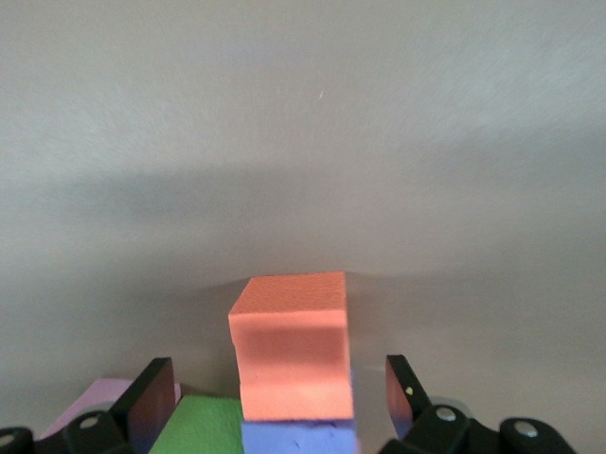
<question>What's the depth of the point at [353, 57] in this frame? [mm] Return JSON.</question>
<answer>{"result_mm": 204}</answer>
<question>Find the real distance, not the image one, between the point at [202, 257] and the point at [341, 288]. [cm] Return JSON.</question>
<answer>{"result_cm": 9.6}</answer>
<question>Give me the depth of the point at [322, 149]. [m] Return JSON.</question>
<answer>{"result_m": 0.217}</answer>
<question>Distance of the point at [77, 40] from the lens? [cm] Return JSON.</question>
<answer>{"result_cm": 21.4}</answer>
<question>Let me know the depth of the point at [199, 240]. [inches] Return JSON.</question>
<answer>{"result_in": 9.3}</answer>
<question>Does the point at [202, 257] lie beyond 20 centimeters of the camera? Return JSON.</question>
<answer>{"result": true}</answer>
